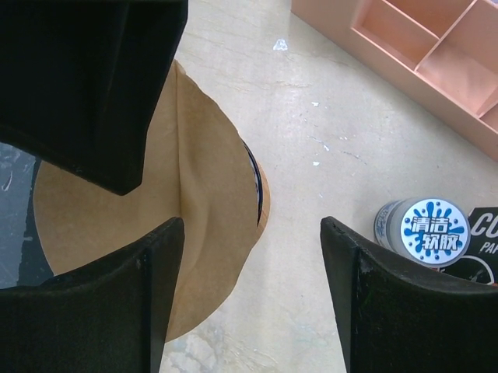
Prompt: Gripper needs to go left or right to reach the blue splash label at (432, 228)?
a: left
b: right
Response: b: right

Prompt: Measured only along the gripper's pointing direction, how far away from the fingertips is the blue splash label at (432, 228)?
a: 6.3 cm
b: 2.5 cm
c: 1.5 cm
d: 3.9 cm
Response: a: 6.3 cm

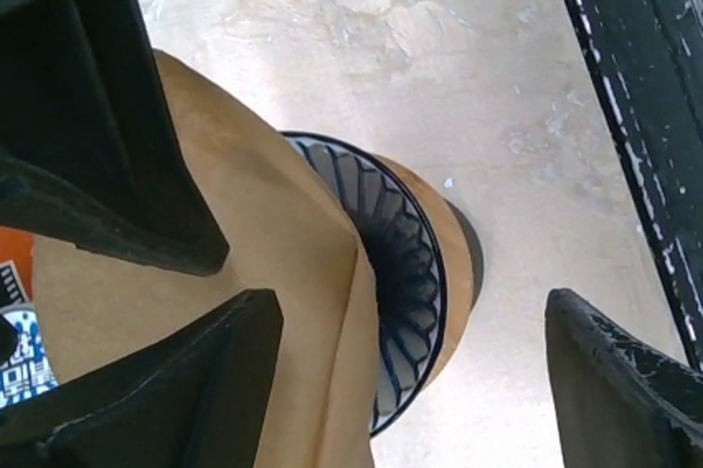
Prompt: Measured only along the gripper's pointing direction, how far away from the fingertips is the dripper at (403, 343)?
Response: 1.5 cm.

